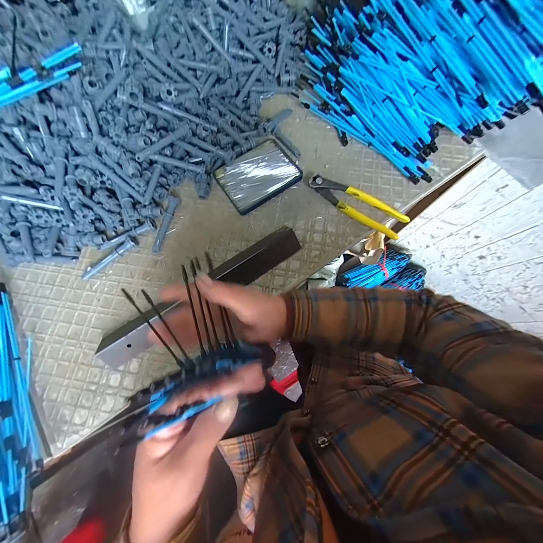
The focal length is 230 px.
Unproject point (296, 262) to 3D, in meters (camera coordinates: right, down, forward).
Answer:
(0.039, -0.015, 0.354)

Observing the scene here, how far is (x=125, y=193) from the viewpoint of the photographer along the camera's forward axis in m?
0.359

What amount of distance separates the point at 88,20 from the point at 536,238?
1072mm

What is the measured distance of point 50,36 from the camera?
36.5cm

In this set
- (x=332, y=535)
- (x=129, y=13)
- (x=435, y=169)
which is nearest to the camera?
(x=332, y=535)

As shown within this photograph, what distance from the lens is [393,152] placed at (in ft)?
1.235

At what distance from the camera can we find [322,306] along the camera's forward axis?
26.6 cm

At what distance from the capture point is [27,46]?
1.133ft

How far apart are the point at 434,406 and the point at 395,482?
2.68 inches

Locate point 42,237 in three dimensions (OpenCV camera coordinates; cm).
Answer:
(-35.7, -5.3, 35.5)

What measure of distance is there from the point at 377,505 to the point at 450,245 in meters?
0.851

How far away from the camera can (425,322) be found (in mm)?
260

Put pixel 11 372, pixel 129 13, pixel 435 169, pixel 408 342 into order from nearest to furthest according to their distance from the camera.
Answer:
pixel 408 342
pixel 11 372
pixel 435 169
pixel 129 13

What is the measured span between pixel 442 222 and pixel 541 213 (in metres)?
0.242

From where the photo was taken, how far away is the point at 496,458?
14.4 cm

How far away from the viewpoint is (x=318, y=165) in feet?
1.313

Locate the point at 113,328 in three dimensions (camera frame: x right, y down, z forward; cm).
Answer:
(-23.2, 8.4, 33.6)

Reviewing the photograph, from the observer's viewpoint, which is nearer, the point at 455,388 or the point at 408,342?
the point at 455,388

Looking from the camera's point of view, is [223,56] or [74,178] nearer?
[74,178]

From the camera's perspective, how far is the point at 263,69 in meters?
0.426

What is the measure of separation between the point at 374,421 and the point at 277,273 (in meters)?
0.212

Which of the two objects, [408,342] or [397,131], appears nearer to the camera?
[408,342]

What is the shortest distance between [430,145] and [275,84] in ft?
0.999
